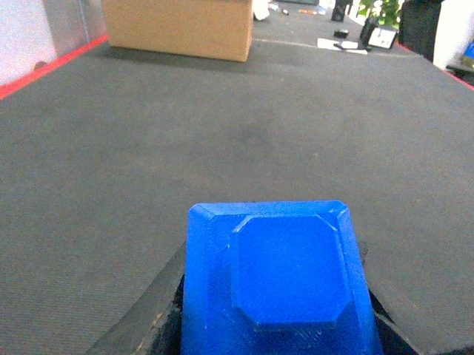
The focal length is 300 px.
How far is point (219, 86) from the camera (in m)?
0.812
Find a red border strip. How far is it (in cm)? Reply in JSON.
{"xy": [13, 85], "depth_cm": 70.3}
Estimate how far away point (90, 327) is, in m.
0.280
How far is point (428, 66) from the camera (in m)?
1.198
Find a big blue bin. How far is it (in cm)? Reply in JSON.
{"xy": [275, 286], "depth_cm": 6.5}
